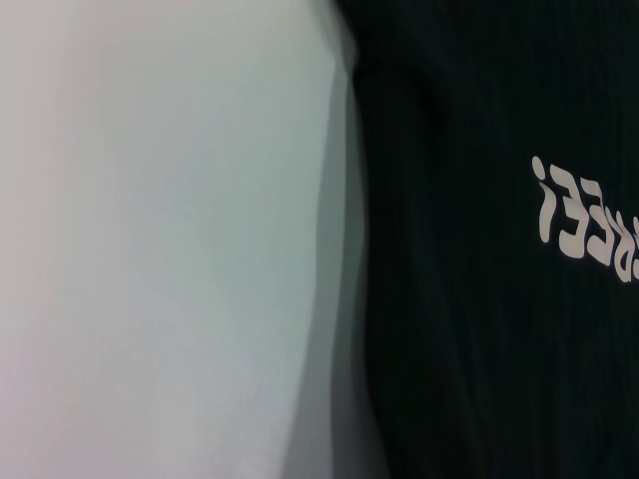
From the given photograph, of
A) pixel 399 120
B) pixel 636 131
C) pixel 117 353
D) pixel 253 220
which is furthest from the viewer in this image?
pixel 636 131

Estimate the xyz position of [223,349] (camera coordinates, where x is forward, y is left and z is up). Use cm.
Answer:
(16.3, 2.4, -2.9)

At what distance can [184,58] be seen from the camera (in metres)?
0.17

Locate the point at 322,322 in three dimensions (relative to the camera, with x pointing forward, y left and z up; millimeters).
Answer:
(192, -3, -25)

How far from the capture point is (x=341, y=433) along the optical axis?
0.19 m

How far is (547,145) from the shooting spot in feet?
1.11

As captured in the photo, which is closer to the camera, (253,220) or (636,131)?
(253,220)

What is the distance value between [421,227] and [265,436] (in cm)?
9.7

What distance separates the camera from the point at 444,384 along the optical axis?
0.20 m

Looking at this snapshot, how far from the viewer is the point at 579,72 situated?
1.303ft

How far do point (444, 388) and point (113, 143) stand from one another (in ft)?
0.42

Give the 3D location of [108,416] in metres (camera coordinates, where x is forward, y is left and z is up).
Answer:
(0.137, 0.046, -0.039)

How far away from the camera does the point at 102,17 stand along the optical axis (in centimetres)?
15.6

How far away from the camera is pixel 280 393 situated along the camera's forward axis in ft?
0.57

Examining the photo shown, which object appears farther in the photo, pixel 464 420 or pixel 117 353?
pixel 464 420

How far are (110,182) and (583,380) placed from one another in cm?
25.8

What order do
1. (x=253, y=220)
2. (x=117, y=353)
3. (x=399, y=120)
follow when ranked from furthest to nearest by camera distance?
(x=399, y=120) → (x=253, y=220) → (x=117, y=353)

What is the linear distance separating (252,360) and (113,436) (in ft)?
0.14

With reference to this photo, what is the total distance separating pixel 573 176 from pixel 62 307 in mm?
305

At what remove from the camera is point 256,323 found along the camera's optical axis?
17.2 centimetres

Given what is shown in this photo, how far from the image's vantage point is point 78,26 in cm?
15.0

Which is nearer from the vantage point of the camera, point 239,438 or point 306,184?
point 239,438
